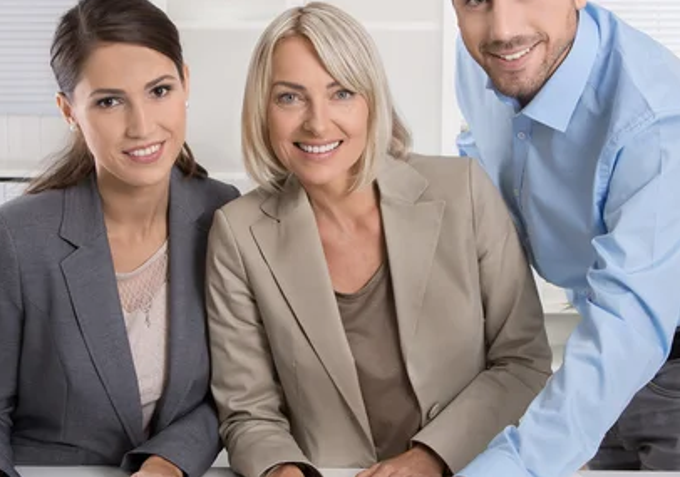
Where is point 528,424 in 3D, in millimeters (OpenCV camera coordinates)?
(264, 261, 1489)

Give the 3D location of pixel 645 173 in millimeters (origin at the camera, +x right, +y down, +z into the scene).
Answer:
(470, -101, 1632)

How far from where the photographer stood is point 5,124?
4.19 m

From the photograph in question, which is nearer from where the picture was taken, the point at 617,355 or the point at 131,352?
the point at 617,355

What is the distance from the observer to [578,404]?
1503 mm

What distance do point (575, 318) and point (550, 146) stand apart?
6.79 ft

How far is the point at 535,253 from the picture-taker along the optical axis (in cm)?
206

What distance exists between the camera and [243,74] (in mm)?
3740

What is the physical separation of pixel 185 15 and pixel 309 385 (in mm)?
2234

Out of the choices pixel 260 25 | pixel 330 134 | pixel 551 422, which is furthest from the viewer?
pixel 260 25

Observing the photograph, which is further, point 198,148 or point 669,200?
point 198,148

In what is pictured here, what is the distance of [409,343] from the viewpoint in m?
1.86

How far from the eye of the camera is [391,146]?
1.99 meters

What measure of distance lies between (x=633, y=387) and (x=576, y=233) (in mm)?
442

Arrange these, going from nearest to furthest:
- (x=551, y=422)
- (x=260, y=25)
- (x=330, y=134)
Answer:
(x=551, y=422) → (x=330, y=134) → (x=260, y=25)

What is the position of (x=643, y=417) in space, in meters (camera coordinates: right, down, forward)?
(0.60, 0.36, 2.09)

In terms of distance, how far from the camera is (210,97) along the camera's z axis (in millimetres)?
3761

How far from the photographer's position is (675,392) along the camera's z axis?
80.0 inches

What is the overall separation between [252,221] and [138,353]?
1.01ft

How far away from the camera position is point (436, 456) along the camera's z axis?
5.67 feet

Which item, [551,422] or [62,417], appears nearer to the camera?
[551,422]

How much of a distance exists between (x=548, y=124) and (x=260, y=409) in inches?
27.7

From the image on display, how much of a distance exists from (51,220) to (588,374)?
946mm
